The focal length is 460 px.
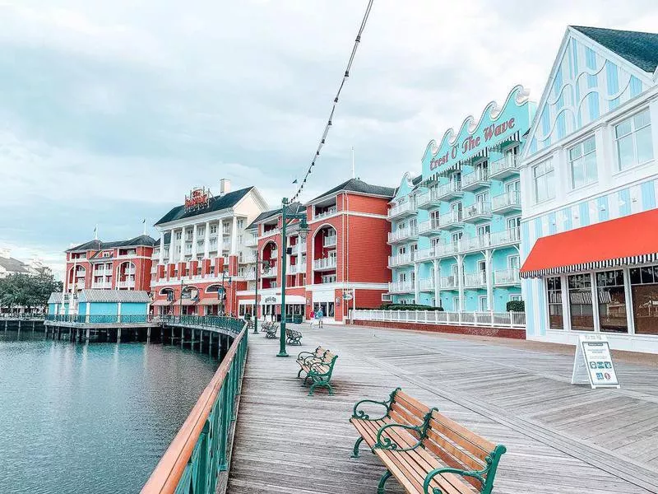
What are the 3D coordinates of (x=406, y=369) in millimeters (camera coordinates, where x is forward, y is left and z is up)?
(12320, -2098, -3296)

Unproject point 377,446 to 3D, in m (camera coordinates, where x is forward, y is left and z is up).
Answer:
(4.41, -0.47, -1.93)

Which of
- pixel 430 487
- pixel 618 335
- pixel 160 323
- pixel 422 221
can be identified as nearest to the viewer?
pixel 430 487

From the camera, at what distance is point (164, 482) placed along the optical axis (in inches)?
63.4

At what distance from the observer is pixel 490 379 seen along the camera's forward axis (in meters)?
10.6

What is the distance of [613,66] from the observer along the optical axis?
16.8 meters

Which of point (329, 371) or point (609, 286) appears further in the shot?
point (609, 286)

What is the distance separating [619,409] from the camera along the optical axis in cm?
761

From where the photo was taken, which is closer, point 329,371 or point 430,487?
point 430,487

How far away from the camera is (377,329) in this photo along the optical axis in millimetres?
32125

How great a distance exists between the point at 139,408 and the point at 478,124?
2620cm

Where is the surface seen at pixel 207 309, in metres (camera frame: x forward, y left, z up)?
(65.94, 17.52, -9.09)

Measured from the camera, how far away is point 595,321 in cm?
1784

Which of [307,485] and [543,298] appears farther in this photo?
[543,298]

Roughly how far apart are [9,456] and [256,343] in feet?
32.4

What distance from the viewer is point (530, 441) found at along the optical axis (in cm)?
595

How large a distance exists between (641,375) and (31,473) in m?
15.4

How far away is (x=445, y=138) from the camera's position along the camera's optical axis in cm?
3438

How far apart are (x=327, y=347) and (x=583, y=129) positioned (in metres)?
13.4

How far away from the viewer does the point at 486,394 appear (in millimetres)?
8914

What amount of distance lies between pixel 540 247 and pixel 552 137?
4.86 meters

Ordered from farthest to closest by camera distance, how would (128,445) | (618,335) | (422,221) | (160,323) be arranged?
(160,323) > (422,221) > (618,335) > (128,445)

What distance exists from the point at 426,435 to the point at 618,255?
13.2m
